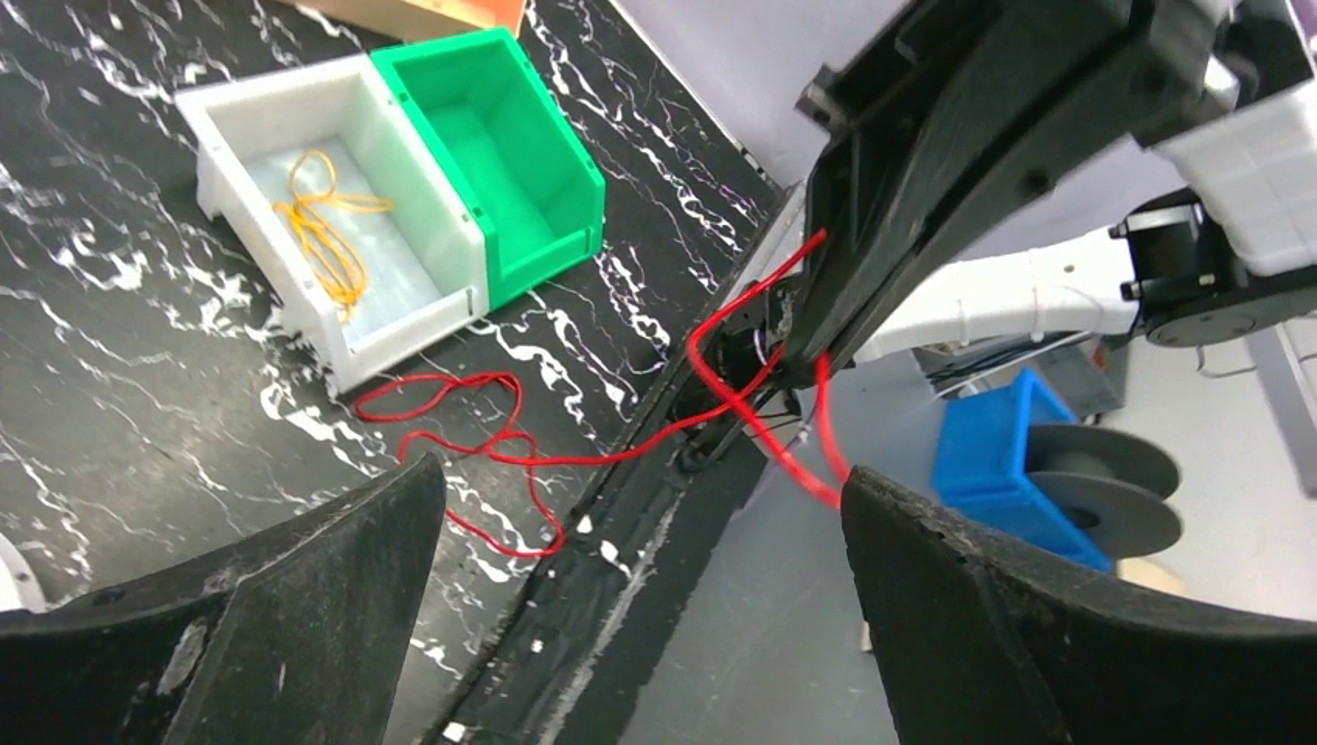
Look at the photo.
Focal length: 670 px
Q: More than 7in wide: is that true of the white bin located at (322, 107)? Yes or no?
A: No
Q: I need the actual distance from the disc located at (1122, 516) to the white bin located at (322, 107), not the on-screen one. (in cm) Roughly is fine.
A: 85cm
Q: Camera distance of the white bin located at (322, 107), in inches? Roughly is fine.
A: 17in
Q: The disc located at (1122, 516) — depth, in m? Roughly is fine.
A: 0.72m
